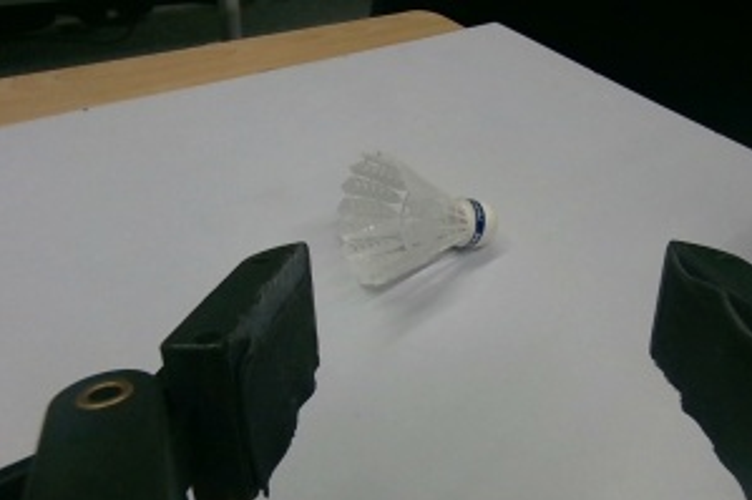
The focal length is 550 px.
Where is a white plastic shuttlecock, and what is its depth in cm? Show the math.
Position in the image: (398, 250)
Edges: (389, 156), (429, 259)
Span in pixels = √((429 − 389)² + (259 − 156)²) = 110 px
True span ≈ 5.5 cm
Depth = focal length × true span ÷ span in pixels = 550 × 5.5 ÷ 110 = 27.5 cm
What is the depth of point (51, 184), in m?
0.283
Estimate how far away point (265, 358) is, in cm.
7.9
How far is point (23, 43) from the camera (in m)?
1.588
